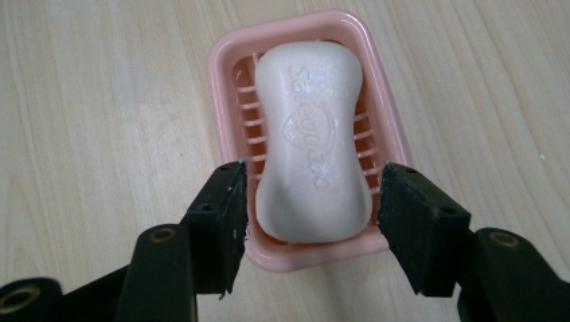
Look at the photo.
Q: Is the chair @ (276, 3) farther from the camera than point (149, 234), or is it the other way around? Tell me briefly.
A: This photo doesn't show any chair.
Q: Find a pink slatted soap dish. Give the pixel, then the depth in cm.
A: (225, 61), 14.6 cm
